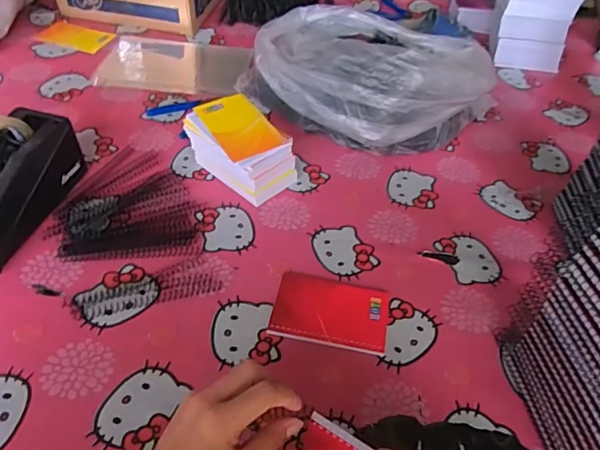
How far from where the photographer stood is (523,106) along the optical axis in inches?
35.85

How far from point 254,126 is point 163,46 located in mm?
476

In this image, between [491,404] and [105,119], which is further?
[105,119]

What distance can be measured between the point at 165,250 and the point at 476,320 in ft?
1.281

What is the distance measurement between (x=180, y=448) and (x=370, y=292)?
0.966ft

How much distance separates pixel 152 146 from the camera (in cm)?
75.6

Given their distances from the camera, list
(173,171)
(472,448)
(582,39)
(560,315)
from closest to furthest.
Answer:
1. (560,315)
2. (472,448)
3. (173,171)
4. (582,39)

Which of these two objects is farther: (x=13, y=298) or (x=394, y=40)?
(x=394, y=40)

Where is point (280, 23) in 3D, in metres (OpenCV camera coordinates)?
(-0.034, -0.358, 0.856)

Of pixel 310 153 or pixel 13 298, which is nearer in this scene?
pixel 13 298

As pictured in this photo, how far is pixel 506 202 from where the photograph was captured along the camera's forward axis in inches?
28.13

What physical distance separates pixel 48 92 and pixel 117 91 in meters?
0.114

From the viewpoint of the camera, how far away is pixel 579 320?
1.304 ft

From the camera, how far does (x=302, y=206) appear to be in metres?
0.683

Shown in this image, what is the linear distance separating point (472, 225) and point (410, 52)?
0.855 ft

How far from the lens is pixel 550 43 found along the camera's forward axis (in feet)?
3.179

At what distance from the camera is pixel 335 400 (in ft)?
1.607

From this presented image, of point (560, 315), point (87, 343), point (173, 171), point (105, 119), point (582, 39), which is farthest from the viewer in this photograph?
point (582, 39)

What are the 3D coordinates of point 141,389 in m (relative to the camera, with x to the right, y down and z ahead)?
(-0.159, 0.165, 0.489)

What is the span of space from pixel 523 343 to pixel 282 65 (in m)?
0.547

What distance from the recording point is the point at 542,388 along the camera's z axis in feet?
1.536

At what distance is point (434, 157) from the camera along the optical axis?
0.775m

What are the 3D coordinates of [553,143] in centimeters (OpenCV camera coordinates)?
(44.6, -14.4, 83.1)
